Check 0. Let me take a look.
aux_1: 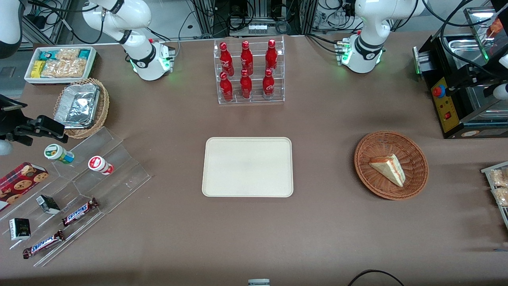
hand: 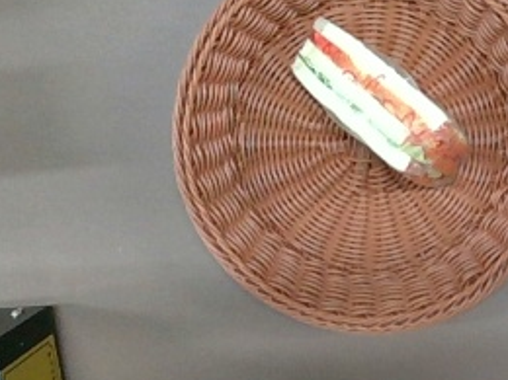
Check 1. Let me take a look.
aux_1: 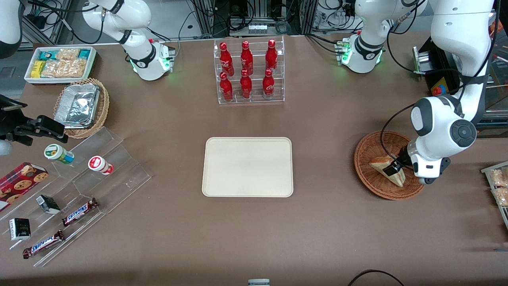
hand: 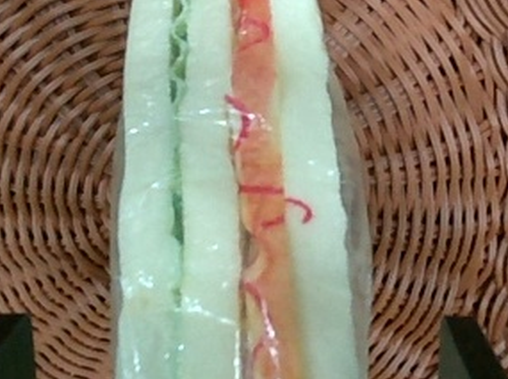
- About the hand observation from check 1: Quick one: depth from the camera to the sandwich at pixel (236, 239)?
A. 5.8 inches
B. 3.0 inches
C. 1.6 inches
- A. 5.8 inches
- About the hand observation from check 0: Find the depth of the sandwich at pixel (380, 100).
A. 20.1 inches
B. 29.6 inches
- A. 20.1 inches
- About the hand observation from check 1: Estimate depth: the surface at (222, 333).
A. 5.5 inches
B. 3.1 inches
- A. 5.5 inches
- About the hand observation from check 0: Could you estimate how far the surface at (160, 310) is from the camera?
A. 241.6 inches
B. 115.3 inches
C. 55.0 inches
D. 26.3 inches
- D. 26.3 inches
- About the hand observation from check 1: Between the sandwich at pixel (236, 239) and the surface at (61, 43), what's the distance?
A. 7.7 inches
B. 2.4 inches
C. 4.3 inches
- C. 4.3 inches
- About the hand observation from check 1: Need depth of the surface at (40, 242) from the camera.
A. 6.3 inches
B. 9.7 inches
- B. 9.7 inches
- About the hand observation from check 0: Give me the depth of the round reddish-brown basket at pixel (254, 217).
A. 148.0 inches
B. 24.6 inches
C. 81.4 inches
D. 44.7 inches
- B. 24.6 inches
